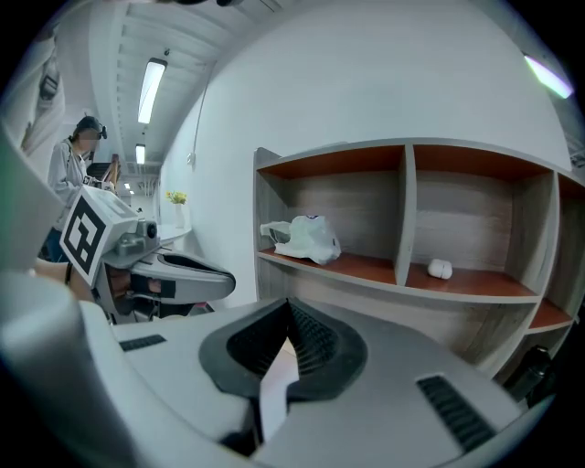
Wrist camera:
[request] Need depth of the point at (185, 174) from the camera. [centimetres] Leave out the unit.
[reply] 113.3
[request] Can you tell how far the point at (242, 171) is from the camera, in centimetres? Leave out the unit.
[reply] 57.1
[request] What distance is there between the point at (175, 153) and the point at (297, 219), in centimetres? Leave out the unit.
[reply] 228.6
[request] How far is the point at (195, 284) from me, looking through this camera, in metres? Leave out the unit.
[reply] 0.114
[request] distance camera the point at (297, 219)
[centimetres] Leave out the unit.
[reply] 26.9
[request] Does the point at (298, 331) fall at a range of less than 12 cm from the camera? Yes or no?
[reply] Yes.
